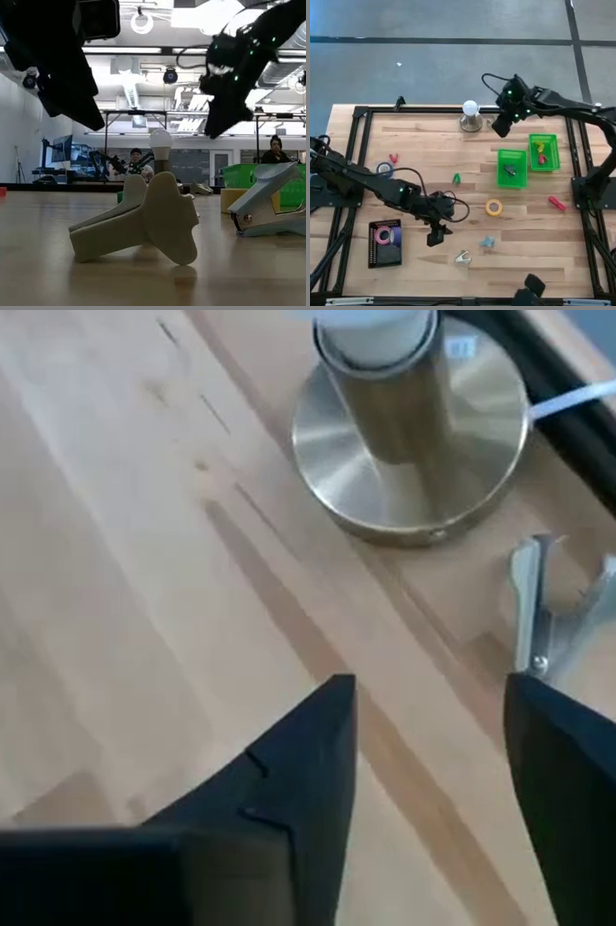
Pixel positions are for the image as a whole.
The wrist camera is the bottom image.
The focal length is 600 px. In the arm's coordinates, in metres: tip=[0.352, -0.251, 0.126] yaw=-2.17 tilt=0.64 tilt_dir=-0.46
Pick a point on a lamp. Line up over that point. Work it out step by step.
Lamp: pixel (408, 438)
Where the gripper would land: (445, 732)
Error right in the picture ≈ -0.011 m
Error up in the picture ≈ 0.105 m
Picture right, in the arm's axes = (cos(yaw), sin(yaw)) = (cos(-2.17), sin(-2.17)) = (-0.564, -0.826)
Picture up, in the arm's axes = (-sin(yaw), cos(yaw)) = (0.826, -0.564)
Move = error right × picture right + error up × picture up = -0.011 × (-0.564, -0.826) + 0.105 × (0.826, -0.564) = (0.093, -0.050) m
Target = tip + move = (0.352, -0.251) + (0.093, -0.050) = (0.445, -0.301) m
Length of the move = √(0.093² + (-0.050)²) = 0.106 m
Lined up already (within 0.02 m)? 0.106 ≥ 0.02, so no
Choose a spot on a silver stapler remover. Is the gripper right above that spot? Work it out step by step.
Silver stapler remover: pixel (609, 596)
Where the gripper would land: (445, 732)
Error right in the picture ≈ 0.061 m
Error up in the picture ≈ 0.046 m
Picture right, in the arm's axes = (cos(yaw), sin(yaw)) = (cos(-2.17), sin(-2.17)) = (-0.564, -0.826)
Picture up, in the arm's axes = (-sin(yaw), cos(yaw)) = (0.826, -0.564)
Move = error right × picture right + error up × picture up = 0.061 × (-0.564, -0.826) + 0.046 × (0.826, -0.564) = (0.004, -0.076) m
Target = tip + move = (0.352, -0.251) + (0.004, -0.076) = (0.356, -0.327) m
Length of the move = √(0.004² + (-0.076)²) = 0.076 m
Lined up (within 0.02 m)? 0.076 ≥ 0.02, so no
